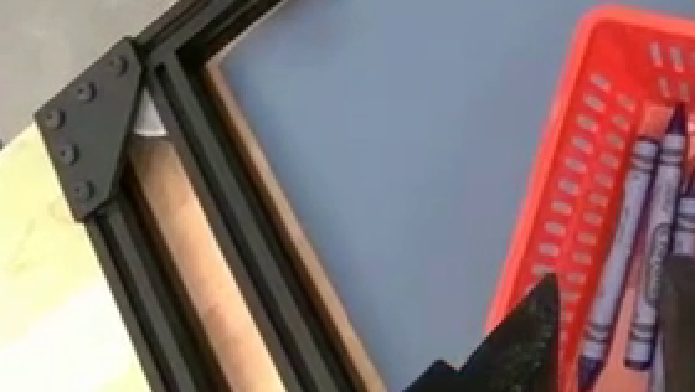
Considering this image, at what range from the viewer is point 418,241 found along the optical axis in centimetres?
31.7

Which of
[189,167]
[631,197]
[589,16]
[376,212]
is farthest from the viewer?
[189,167]

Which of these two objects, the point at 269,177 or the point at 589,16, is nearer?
the point at 589,16

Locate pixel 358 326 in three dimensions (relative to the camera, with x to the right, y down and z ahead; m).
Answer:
(0.006, 0.051, 0.326)

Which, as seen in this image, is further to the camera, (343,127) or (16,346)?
(16,346)

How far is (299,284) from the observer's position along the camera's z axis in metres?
0.329

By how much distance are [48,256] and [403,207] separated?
175 millimetres

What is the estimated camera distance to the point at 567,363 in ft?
0.889

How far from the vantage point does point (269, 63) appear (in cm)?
36.2

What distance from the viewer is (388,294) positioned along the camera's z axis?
1.053 feet

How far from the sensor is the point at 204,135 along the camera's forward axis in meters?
0.352

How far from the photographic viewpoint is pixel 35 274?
40.3 cm

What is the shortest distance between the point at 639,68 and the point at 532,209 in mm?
61

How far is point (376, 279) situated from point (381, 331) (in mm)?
20

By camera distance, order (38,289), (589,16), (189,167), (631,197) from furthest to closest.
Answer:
(38,289)
(189,167)
(631,197)
(589,16)

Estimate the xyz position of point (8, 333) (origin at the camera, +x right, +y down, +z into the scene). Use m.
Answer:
(-0.152, 0.063, 0.411)

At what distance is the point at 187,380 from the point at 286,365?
0.047 meters

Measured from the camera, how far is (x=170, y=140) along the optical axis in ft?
1.183

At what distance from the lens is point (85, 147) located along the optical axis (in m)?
0.377

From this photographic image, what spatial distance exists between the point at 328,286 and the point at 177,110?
0.334 ft

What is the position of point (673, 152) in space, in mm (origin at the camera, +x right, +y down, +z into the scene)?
(111, -14, 258)

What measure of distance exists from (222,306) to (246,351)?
0.073ft
